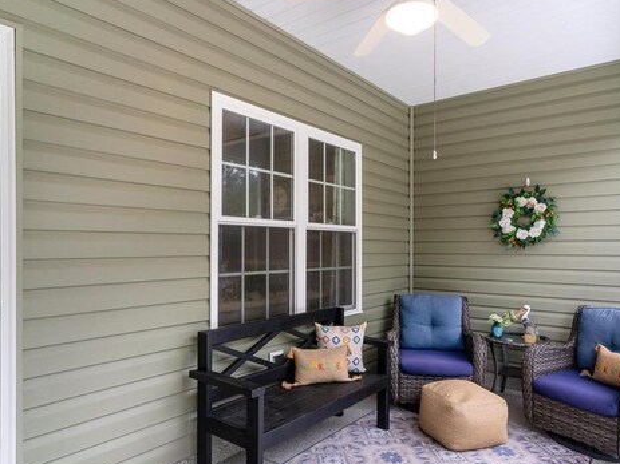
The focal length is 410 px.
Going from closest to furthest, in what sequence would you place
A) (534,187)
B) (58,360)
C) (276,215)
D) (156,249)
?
(58,360) → (156,249) → (276,215) → (534,187)

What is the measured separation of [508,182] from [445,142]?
2.71ft

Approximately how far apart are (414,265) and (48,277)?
3577mm

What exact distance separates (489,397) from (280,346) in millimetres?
1552

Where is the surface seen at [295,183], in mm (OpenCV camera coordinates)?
(-110, -378, 3319)

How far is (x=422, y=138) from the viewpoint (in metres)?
4.66

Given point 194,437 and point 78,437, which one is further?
point 194,437

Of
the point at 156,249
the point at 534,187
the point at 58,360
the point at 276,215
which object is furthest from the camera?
the point at 534,187

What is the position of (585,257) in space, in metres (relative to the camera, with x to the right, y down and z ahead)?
(2.48, 0.23, 3.53)

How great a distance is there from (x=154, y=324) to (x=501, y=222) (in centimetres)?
322

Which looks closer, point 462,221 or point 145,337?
point 145,337

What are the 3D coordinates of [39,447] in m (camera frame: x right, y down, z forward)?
(-1.25, 1.00, 1.95)

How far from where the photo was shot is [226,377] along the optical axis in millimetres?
2296

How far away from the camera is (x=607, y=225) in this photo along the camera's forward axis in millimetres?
3443

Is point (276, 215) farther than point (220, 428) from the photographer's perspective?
Yes

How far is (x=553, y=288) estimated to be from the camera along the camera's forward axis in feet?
12.1

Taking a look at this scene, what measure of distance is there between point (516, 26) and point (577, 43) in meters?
0.65

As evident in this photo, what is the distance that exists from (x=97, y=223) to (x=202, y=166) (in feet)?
2.40

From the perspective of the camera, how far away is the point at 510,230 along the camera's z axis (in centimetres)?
386

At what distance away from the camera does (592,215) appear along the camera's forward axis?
11.6 ft

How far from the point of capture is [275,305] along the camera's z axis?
3.15m

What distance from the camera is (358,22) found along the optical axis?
304 cm

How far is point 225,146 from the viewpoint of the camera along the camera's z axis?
9.24 feet
